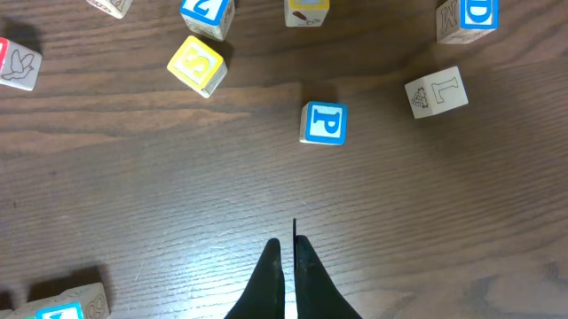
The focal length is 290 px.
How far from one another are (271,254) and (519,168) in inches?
10.93

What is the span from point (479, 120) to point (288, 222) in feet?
0.622

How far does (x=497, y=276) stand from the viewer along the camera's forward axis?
0.255 metres

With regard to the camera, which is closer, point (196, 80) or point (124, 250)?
point (196, 80)

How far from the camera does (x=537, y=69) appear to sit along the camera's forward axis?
10.01 inches

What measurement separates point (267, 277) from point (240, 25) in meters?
0.216

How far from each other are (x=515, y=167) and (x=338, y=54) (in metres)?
0.188

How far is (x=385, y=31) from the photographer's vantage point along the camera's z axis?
24.2 centimetres

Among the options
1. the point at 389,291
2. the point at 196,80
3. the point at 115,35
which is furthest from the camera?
the point at 389,291

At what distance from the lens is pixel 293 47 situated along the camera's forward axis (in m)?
0.237

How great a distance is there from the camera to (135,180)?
0.229m

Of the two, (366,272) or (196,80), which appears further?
(366,272)

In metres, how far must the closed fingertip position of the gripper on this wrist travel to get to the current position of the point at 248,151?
0.149

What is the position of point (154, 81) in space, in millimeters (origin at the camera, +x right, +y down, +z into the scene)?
(-101, -61, 229)

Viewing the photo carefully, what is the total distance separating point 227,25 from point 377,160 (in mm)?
164

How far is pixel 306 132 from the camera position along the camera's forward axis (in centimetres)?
20.7

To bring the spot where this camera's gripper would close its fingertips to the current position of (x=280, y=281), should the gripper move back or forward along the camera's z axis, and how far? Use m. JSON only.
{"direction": "back", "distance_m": 0.027}

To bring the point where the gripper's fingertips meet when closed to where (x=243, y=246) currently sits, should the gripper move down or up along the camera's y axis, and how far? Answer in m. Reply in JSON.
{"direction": "down", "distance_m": 0.038}

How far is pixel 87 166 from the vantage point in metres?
0.226

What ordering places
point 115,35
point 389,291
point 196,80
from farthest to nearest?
point 389,291, point 115,35, point 196,80

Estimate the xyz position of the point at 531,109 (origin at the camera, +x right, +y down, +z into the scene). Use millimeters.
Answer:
(223, -44, 254)

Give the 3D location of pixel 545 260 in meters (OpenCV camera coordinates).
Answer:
(0.238, 0.093, 0.258)

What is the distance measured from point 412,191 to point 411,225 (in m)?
0.029

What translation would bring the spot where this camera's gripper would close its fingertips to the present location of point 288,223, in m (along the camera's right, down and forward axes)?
(0.006, 0.020, 0.145)

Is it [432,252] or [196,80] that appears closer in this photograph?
[196,80]

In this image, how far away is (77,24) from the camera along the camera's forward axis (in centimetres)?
22.3

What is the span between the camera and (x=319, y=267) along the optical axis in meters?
0.074
